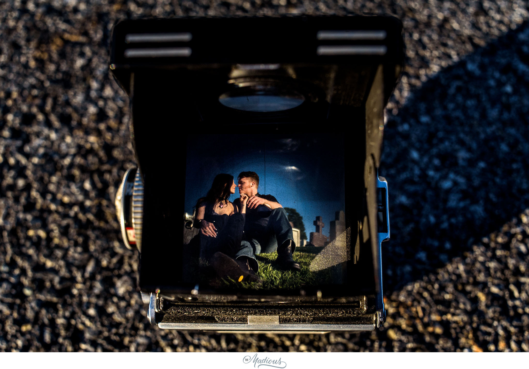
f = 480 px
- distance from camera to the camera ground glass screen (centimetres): 16.1
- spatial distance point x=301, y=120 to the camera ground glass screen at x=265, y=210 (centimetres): 3.3
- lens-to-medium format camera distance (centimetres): 16.3
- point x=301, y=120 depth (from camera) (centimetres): 16.5
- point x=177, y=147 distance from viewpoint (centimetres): 16.2
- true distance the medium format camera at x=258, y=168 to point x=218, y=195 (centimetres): 1.6
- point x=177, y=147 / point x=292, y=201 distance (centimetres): 4.3
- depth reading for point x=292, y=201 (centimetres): 16.1
